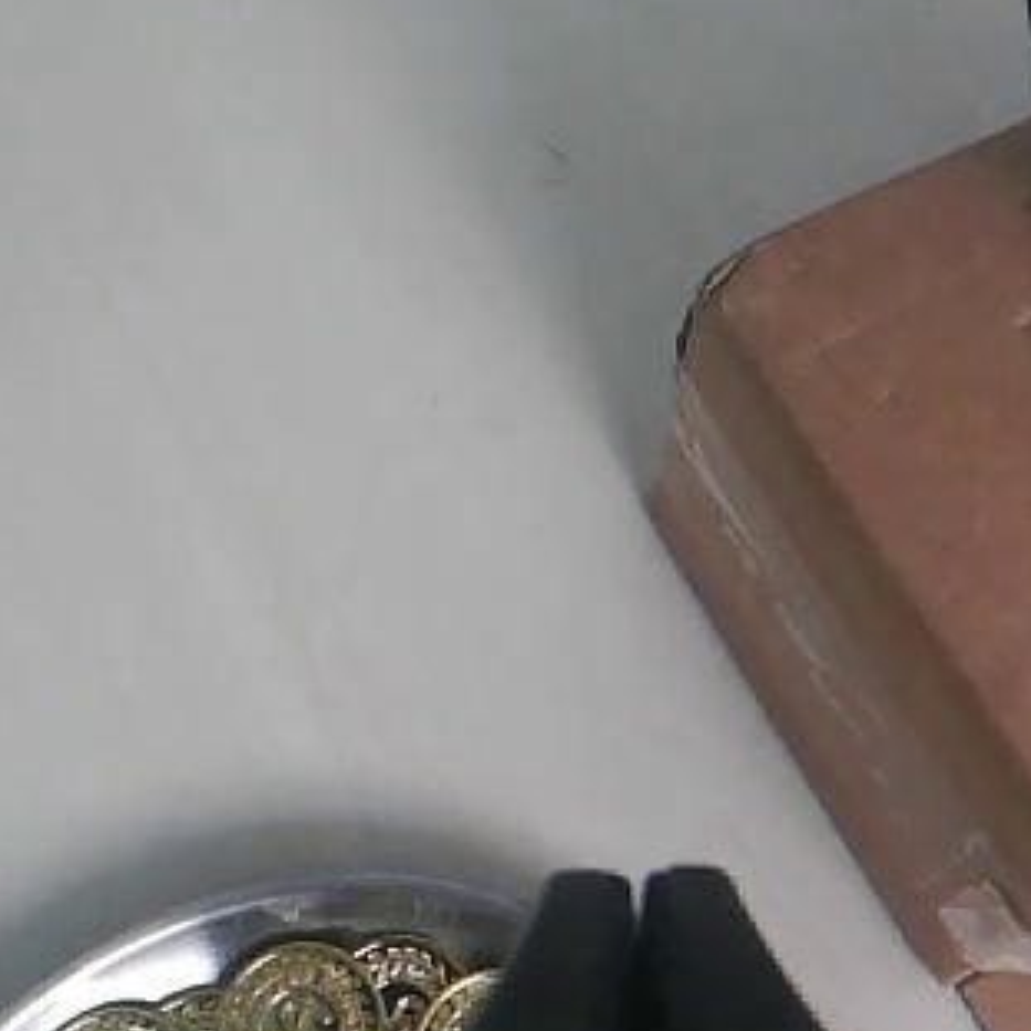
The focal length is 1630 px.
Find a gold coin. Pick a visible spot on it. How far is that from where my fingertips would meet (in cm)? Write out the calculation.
Where the fingertips would meet: pixel (638, 998), depth ≈ 12.0 cm
Gold coin: pixel (303, 1002), depth ≈ 33.8 cm
Ahead = object depth - fingertip depth = 33.8 - 12.0 = 21.8 cm
Right of the fingertips ≈ -6.6 cm
Down from the fingertips ≈ 6.2 cm
Total distance = sqrt(ahead^2 + right^2 + down^2) = sqrt(21.8^2 + (-6.6)^2 + 6.2^2) = 23.6 cm
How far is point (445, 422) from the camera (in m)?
0.404
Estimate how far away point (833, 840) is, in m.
0.371
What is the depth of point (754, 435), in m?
0.312
